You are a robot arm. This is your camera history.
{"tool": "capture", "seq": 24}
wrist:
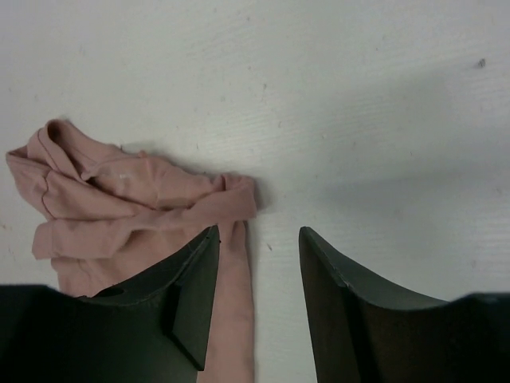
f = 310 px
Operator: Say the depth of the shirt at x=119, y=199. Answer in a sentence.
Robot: The distance from the camera to the shirt at x=119, y=199 is 10.4 inches.
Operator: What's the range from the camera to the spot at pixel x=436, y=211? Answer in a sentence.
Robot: From where the picture was taken, the spot at pixel x=436, y=211 is about 6.8 inches away.
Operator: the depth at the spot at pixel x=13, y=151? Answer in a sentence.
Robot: From the lens, the spot at pixel x=13, y=151 is about 12.2 inches away.
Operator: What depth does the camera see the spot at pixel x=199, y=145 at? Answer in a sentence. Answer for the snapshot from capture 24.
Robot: In camera coordinates, the spot at pixel x=199, y=145 has a depth of 9.1 inches.
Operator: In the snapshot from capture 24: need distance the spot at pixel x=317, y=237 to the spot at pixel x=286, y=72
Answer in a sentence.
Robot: The 3D distance between the spot at pixel x=317, y=237 and the spot at pixel x=286, y=72 comes to 4.4 inches.
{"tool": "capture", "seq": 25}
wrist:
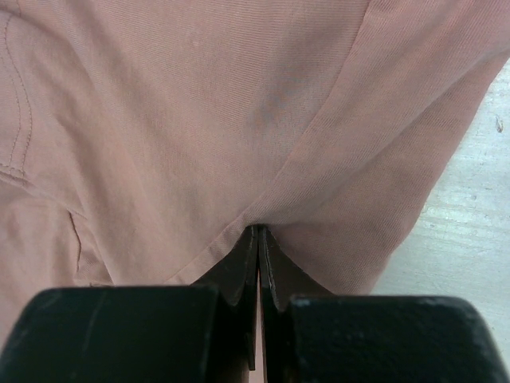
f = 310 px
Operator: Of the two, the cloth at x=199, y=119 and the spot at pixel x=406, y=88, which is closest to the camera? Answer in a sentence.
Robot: Measured from the camera, the closer of the cloth at x=199, y=119 and the spot at pixel x=406, y=88 is the spot at pixel x=406, y=88.
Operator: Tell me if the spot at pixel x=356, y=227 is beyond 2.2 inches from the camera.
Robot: yes
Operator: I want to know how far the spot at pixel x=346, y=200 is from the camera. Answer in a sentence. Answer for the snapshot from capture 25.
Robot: Along the camera's viewing axis, the spot at pixel x=346, y=200 is 5.1 inches out.
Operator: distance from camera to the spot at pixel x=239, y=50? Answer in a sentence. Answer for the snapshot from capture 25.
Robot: In camera coordinates, the spot at pixel x=239, y=50 has a depth of 4.9 inches.
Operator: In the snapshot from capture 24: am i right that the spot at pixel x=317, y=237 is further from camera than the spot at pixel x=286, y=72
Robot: no
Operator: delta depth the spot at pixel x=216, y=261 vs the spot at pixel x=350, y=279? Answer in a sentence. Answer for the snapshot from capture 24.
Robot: Depth-wise, the spot at pixel x=216, y=261 exceeds the spot at pixel x=350, y=279 by 2.2 inches.
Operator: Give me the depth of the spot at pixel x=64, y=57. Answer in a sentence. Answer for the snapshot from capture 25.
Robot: The picture puts the spot at pixel x=64, y=57 at a depth of 5.8 inches.
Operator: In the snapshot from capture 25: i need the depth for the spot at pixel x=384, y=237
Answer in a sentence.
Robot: Judging by eye, the spot at pixel x=384, y=237 is 5.0 inches from the camera.
